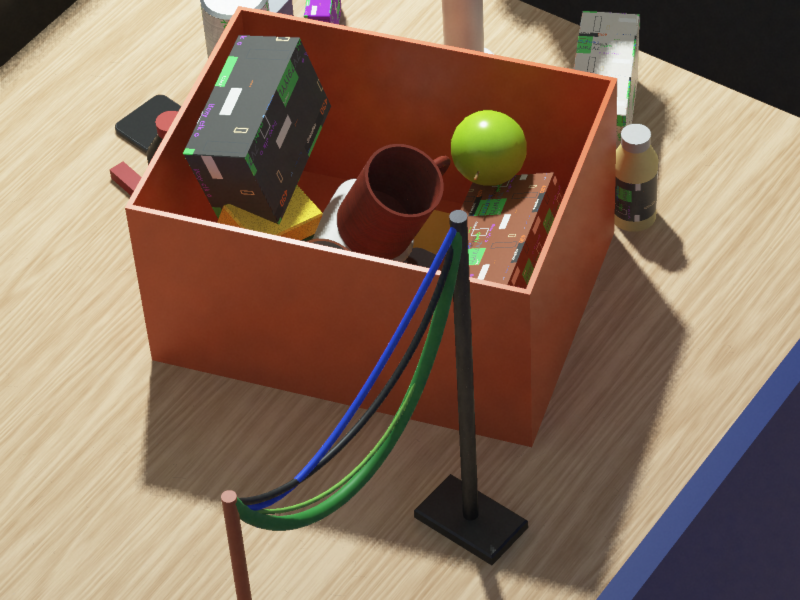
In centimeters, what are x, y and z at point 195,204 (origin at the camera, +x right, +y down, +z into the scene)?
(-20.7, -9.7, 262.7)

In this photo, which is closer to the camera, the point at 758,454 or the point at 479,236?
the point at 758,454

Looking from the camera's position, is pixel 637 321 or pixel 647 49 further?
pixel 647 49

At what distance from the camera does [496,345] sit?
7.947 ft

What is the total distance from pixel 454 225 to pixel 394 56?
1.655 feet

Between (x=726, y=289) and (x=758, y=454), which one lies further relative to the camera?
(x=726, y=289)

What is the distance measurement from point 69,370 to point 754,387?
0.685 metres

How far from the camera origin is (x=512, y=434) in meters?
2.512

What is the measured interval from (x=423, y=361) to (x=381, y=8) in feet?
2.747

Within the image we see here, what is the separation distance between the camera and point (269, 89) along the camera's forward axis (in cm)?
248.6

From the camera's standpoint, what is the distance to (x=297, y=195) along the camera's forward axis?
2.541 metres

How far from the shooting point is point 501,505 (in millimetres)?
2452

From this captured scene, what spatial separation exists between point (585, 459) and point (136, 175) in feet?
1.996

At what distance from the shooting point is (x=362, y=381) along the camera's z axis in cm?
252.8

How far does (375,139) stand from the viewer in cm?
271.2

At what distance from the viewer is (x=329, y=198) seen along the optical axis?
9.037 ft

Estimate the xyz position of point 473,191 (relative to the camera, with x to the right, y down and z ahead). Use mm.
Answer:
(73, -108, 2571)
